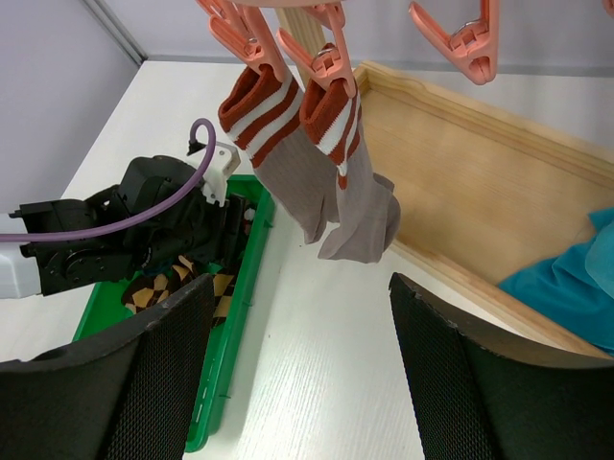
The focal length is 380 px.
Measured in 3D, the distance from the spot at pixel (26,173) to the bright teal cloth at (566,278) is 936 millimetres.
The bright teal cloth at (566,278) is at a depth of 424 millimetres.
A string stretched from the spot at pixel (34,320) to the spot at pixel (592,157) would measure 881 millimetres.
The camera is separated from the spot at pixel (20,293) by 315 millimetres.
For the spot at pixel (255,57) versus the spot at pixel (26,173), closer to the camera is the spot at pixel (255,57).
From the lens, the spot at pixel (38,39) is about 721 millimetres away.
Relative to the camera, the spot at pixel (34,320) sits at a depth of 648 millimetres.
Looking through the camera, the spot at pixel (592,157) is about 452 millimetres away.
